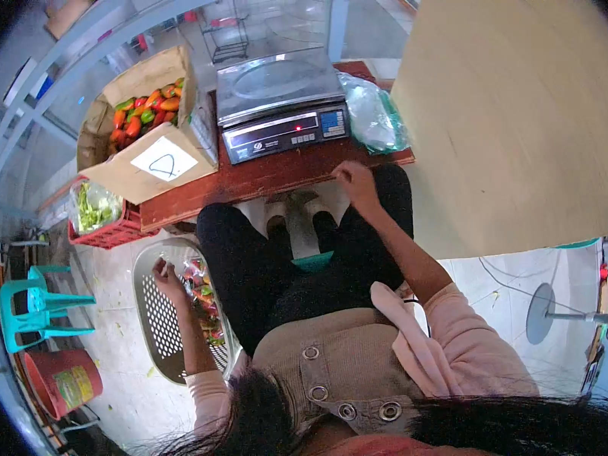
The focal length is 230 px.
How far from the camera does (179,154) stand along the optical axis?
1.550 ft

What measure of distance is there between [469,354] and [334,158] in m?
0.561

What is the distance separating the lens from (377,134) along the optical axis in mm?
607

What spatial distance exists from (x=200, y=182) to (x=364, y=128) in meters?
0.493

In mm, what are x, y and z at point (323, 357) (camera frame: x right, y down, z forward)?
(22, 152, 244)

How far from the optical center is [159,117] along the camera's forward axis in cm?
52.0

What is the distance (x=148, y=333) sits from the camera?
57.2cm

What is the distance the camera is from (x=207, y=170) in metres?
0.597

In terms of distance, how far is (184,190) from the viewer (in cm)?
60.9

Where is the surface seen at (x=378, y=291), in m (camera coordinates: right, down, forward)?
(0.130, 0.112, 0.382)

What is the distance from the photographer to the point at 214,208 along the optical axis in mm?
595

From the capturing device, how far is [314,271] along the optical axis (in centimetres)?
52.1

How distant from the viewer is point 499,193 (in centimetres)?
36.1

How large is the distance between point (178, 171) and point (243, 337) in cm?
43.7

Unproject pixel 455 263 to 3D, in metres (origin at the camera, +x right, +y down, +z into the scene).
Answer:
(0.757, 0.180, 0.982)

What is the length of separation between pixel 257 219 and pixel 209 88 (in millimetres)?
571
